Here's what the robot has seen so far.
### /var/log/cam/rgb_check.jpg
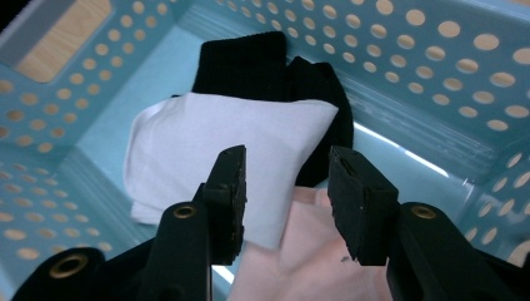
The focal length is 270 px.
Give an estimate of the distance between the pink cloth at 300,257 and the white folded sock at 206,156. About 7.9 cm
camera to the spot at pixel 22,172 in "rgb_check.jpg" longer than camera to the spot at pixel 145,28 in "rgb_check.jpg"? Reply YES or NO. NO
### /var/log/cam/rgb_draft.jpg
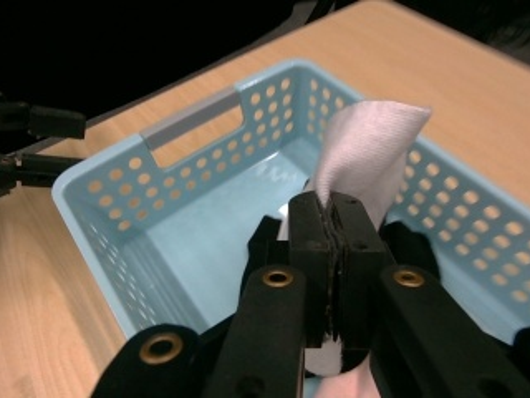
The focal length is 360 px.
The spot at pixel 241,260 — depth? About 28.2 cm
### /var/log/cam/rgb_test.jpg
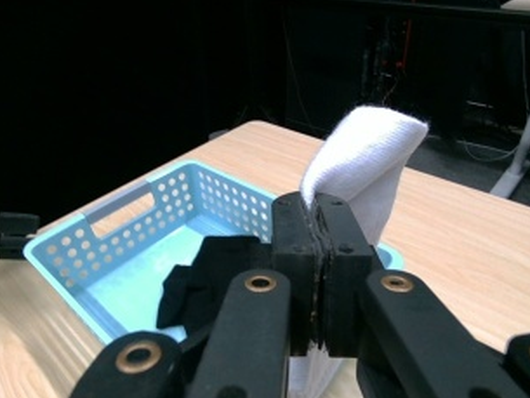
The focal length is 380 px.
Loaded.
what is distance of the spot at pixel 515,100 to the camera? About 172.2 cm
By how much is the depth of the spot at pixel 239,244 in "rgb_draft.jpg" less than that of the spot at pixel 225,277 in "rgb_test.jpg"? 10.6 cm
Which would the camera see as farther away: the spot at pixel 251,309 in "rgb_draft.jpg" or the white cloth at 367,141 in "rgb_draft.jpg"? The white cloth at 367,141 in "rgb_draft.jpg"
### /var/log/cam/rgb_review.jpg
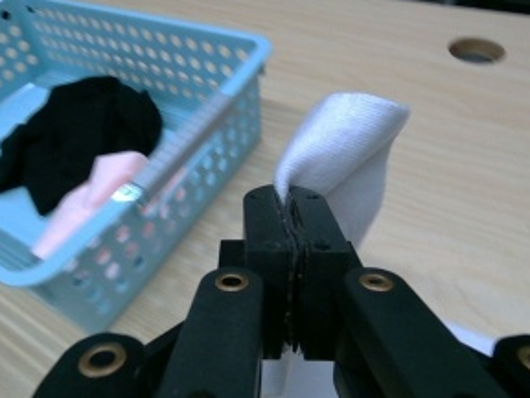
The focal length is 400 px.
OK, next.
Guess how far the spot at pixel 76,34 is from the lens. About 35.6 cm
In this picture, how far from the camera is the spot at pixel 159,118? About 33.3 cm
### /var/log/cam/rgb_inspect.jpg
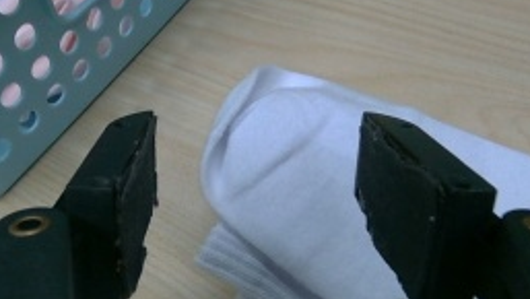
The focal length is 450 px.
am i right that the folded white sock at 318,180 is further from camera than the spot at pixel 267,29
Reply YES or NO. NO
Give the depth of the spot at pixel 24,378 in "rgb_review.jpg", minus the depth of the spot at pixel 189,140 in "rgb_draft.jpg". -15.6 cm
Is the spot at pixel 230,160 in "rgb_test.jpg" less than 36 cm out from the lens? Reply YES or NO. NO
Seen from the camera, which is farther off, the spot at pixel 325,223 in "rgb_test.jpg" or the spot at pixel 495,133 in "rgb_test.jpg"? The spot at pixel 495,133 in "rgb_test.jpg"
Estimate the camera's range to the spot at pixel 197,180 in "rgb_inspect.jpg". About 17.4 cm
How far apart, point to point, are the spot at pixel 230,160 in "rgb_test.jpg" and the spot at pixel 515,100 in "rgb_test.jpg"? About 168.3 cm
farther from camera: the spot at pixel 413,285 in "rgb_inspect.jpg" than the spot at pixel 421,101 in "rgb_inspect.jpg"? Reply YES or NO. NO
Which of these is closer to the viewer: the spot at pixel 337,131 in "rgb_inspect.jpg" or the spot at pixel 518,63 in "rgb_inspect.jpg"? The spot at pixel 337,131 in "rgb_inspect.jpg"
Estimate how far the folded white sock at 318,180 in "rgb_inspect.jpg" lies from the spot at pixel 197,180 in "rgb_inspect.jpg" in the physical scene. About 5.1 cm
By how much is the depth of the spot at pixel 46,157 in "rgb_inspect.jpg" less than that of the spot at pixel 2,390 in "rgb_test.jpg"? 15.7 cm
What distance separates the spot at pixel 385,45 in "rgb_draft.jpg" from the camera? About 44.4 cm
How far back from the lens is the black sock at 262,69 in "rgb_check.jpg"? About 19.2 cm
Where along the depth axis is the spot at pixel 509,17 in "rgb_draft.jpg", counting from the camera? About 145.5 cm
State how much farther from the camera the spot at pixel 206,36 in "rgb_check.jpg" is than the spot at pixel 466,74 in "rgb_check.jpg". About 10.8 cm
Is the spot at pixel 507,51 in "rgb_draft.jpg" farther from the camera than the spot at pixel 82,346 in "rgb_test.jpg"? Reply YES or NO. YES
